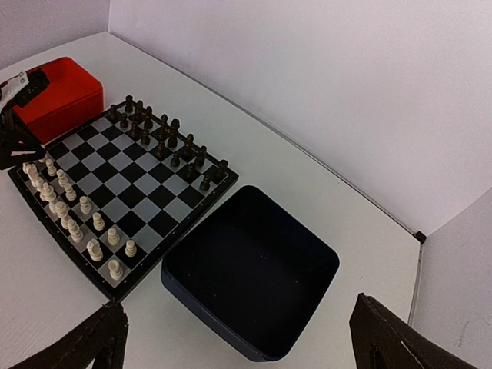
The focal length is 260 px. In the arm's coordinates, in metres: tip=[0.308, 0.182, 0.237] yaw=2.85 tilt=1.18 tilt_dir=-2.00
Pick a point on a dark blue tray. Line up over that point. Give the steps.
Dark blue tray: at (250, 270)
Where the gripper would land: (181, 351)
Gap right in the image ≈ 0.091 m
Gap up in the image ≈ 0.119 m
Image right, in the arm's axes = (cos(yaw), sin(yaw)) = (cos(2.85), sin(2.85)) = (-0.958, 0.287)
Image up, in the arm's axes = (-sin(yaw), cos(yaw)) = (-0.287, -0.958)
Move = gap right · image right + gap up · image up = 0.091 · (-0.958, 0.287) + 0.119 · (-0.287, -0.958) = (-0.121, -0.088) m
Target = tip + move = (0.308, 0.182) + (-0.121, -0.088) = (0.187, 0.094) m
Length of the move = √((-0.121)² + (-0.088)²) = 0.150 m
Lined up already (within 0.02 m)? 0.150 ≥ 0.02, so no
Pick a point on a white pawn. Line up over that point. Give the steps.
White pawn: at (98, 219)
Where the gripper would land: (181, 351)
Gap right in the image ≈ -0.124 m
Gap up in the image ≈ 0.143 m
Image right, in the arm's axes = (cos(yaw), sin(yaw)) = (cos(2.85), sin(2.85)) = (-0.958, 0.287)
Image up, in the arm's axes = (-sin(yaw), cos(yaw)) = (-0.287, -0.958)
Move = gap right · image right + gap up · image up = -0.124 · (-0.958, 0.287) + 0.143 · (-0.287, -0.958) = (0.078, -0.173) m
Target = tip + move = (0.308, 0.182) + (0.078, -0.173) = (0.386, 0.009) m
Length of the move = √(0.078² + (-0.173)²) = 0.190 m
Lined up already (within 0.02 m)? 0.190 ≥ 0.02, so no
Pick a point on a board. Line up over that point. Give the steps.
Board: at (144, 196)
Where the gripper would land: (181, 351)
Gap right in the image ≈ -0.075 m
Gap up in the image ≈ 0.207 m
Image right, in the arm's axes = (cos(yaw), sin(yaw)) = (cos(2.85), sin(2.85)) = (-0.958, 0.287)
Image up, in the arm's axes = (-sin(yaw), cos(yaw)) = (-0.287, -0.958)
Move = gap right · image right + gap up · image up = -0.075 · (-0.958, 0.287) + 0.207 · (-0.287, -0.958) = (0.012, -0.220) m
Target = tip + move = (0.308, 0.182) + (0.012, -0.220) = (0.320, -0.038) m
Length of the move = √(0.012² + (-0.220)²) = 0.220 m
Lined up already (within 0.02 m)? 0.220 ≥ 0.02, so no
